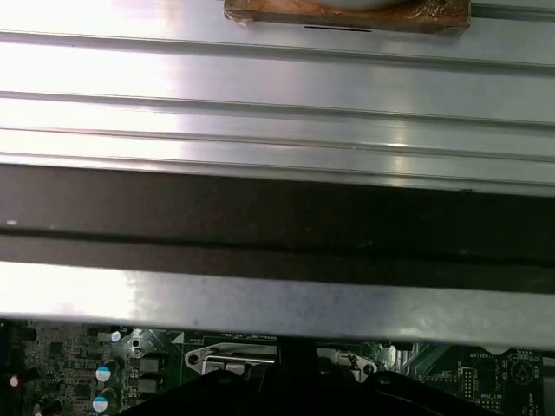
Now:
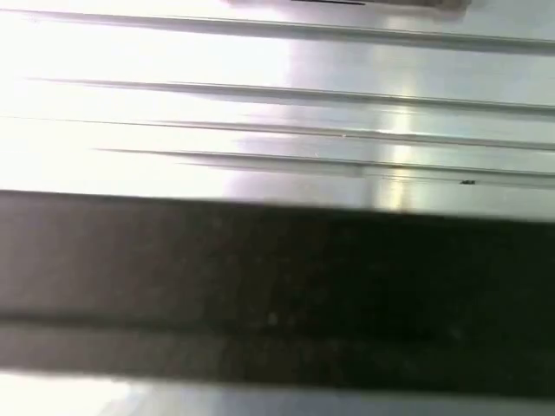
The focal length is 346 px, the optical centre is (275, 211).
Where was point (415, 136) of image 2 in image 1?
[418, 149]
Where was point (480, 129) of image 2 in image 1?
[478, 143]
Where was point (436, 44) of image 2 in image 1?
[436, 66]
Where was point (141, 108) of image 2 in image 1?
[167, 123]
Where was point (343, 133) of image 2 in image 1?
[352, 146]
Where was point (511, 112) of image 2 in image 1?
[506, 128]
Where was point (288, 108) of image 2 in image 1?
[300, 124]
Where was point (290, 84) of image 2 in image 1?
[301, 102]
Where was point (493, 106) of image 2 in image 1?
[490, 122]
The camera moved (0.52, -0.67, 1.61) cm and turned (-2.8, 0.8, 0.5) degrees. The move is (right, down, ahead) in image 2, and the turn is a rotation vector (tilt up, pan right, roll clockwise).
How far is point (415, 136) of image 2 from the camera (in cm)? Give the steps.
Match in image 1: (418, 149)
Lens distortion: small
Without the rotation = (418, 149) rotated by (2.8, -0.8, -0.5) degrees = (413, 131)
Shift in y = 131 − 136 = -5 px, too small to triangulate
Depth ≈ 20.2 cm
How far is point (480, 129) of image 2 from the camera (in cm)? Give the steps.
Match in image 1: (478, 143)
Lens distortion: small
Without the rotation = (478, 143) rotated by (2.8, -0.8, -0.5) degrees = (473, 124)
Shift in x = 473 − 480 = -7 px, too small to triangulate
Depth ≈ 20.2 cm
